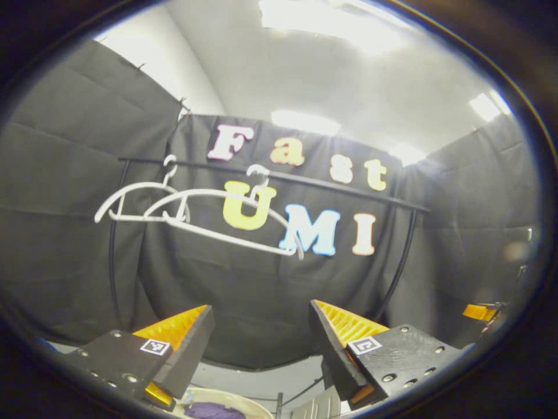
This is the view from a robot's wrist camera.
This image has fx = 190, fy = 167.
Give the depth of the spot at (222, 142) relative to the camera. Answer in centimetres. It's 121.6cm away.
Depth order question: does the spot at (296, 178) come after the spot at (170, 262) going away from the camera? Write 1 for yes and 0 for no. 0
Between the spot at (296, 178) and the spot at (247, 264), how far is it? Answer in centimetres. Straight line: 78.7cm.
What is the depth value of the spot at (270, 255)? Answer in centimetres. Roughly 104.3cm.
I'd like the distance from the camera to the spot at (324, 227). Answer in centimetres. Somewhere near 112.1cm.
Can you see whether the spot at (247, 264) or the spot at (253, 105) is farther from the camera? The spot at (253, 105) is more distant.
Please determine how far apart the spot at (170, 262) and the spot at (270, 255) are. Answer in centimetres. Around 61.8cm.
